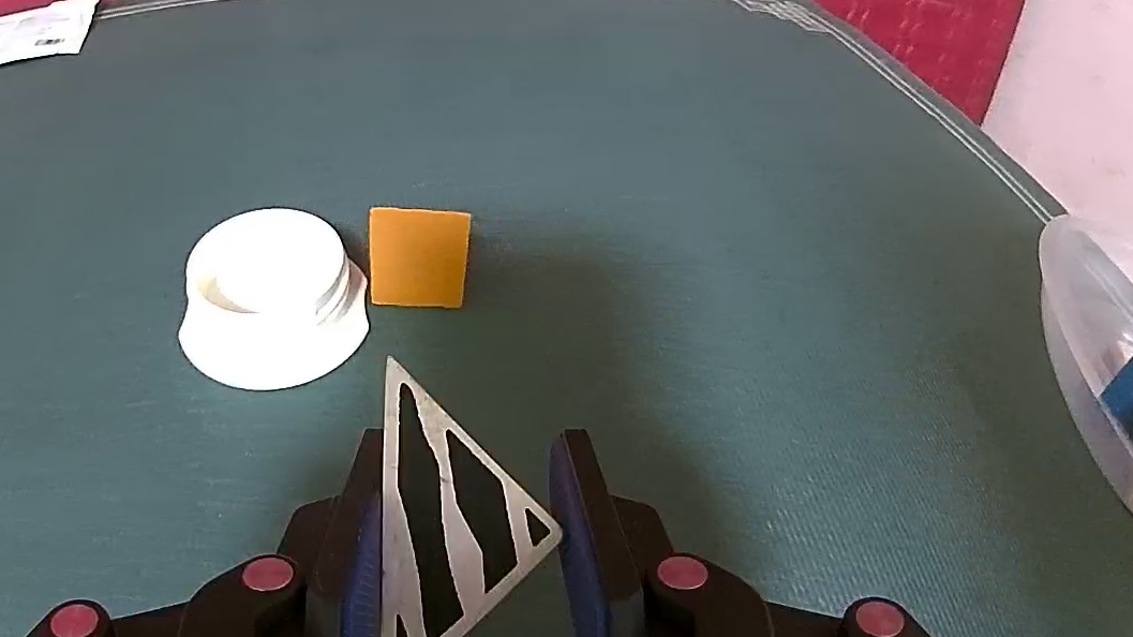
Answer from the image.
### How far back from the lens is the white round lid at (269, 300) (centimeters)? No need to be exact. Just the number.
18

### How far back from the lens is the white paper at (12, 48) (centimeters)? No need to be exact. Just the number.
36

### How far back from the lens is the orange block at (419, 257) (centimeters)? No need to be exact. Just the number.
20

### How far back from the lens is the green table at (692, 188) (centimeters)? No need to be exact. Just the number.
29

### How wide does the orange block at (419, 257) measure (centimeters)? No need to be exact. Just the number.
3

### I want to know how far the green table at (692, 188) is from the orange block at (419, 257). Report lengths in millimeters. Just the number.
145

